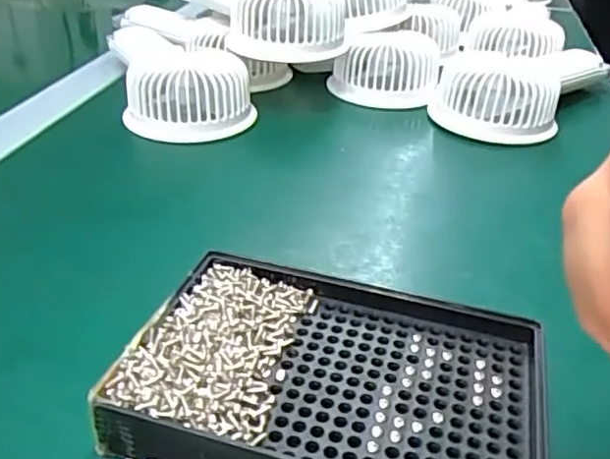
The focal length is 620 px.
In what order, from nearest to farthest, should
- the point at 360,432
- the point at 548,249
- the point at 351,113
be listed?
1. the point at 360,432
2. the point at 548,249
3. the point at 351,113

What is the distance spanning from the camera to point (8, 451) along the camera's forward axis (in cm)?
19.9

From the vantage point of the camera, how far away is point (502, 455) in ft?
0.637

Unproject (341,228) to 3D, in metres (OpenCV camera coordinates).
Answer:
(0.019, -0.001, 0.327)

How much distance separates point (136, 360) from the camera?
0.687 ft

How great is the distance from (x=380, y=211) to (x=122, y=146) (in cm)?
17.1

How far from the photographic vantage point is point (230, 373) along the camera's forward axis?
0.691ft

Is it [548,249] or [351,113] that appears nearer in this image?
[548,249]

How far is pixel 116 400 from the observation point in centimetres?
19.7

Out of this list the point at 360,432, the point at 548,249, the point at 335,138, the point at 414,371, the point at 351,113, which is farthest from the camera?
the point at 351,113

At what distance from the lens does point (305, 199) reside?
352mm

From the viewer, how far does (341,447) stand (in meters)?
0.193

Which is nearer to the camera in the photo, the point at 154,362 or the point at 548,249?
the point at 154,362

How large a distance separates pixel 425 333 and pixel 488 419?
0.043m

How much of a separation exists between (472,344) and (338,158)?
0.188 m

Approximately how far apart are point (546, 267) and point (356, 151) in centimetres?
14.9

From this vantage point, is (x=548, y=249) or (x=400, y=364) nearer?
(x=400, y=364)

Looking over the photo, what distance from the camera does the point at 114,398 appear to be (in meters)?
0.198

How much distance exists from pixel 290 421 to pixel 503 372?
8.1 centimetres

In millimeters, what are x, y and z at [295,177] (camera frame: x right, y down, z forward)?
(-6, -31, 372)

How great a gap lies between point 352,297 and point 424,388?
0.166 feet

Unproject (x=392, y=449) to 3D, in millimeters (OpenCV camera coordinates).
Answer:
(27, 69, 194)

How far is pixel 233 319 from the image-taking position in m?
0.232
